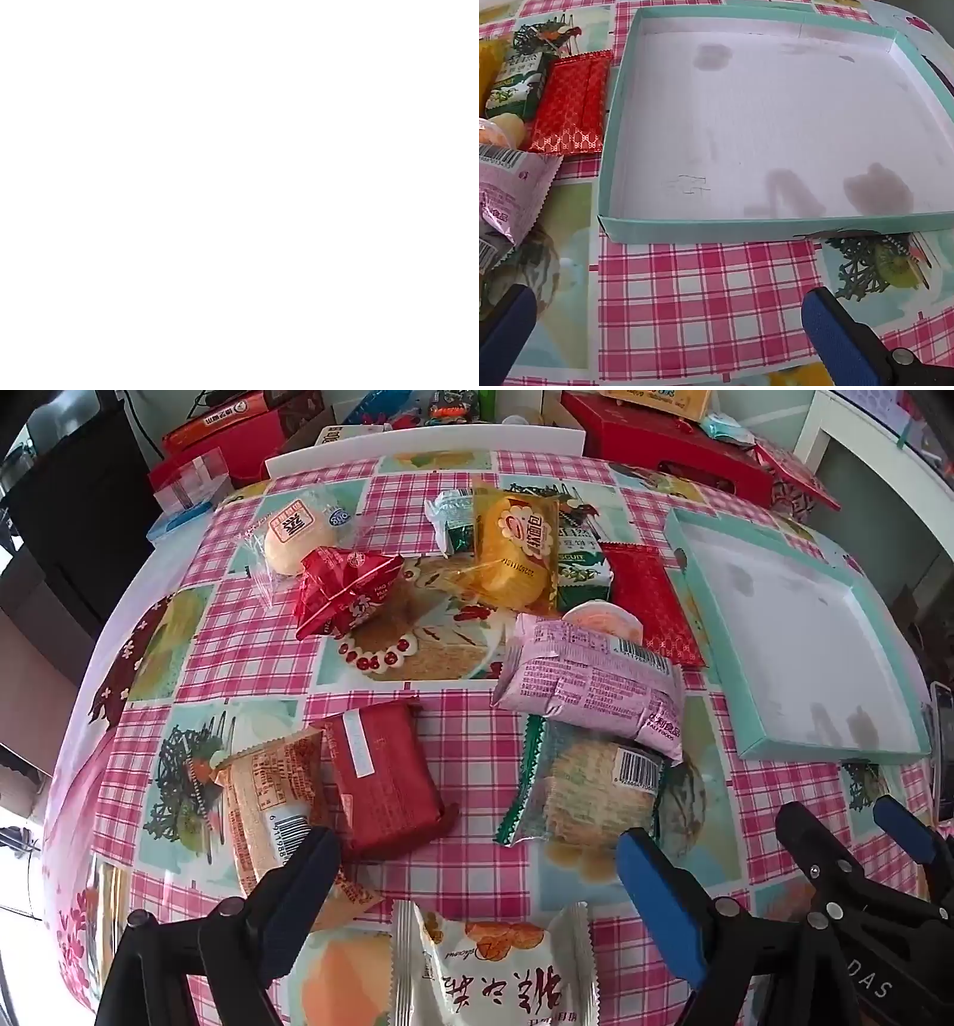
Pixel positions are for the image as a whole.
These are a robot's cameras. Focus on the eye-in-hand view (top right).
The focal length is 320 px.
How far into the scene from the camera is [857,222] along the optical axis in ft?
0.54

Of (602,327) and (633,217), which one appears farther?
(633,217)

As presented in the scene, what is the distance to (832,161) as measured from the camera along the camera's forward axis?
0.22 metres

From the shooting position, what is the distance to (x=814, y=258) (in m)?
0.18

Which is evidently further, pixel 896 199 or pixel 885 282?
pixel 896 199

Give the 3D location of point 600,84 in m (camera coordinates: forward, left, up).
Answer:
(0.233, 0.091, 0.087)

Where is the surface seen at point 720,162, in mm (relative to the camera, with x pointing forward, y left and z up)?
(209, -3, 20)

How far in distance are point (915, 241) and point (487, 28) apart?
0.49 meters

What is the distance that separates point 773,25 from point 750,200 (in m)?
0.21

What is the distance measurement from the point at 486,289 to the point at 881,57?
16.53 inches

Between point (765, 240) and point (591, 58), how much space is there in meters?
0.22

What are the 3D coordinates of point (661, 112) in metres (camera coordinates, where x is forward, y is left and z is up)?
(0.230, 0.040, 0.060)

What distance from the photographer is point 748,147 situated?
0.715ft

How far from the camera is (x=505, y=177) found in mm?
154

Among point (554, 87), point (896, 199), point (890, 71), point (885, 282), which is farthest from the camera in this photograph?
point (890, 71)

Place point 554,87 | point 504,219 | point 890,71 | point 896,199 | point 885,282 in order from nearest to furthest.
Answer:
point 504,219 < point 885,282 < point 896,199 < point 554,87 < point 890,71

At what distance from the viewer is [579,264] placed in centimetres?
16.5

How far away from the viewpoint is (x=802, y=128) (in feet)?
0.76

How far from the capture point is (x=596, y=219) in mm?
182

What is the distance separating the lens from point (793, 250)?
0.18 meters

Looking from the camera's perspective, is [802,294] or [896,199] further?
[896,199]

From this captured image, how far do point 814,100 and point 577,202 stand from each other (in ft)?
0.66

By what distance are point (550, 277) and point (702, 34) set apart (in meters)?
0.26
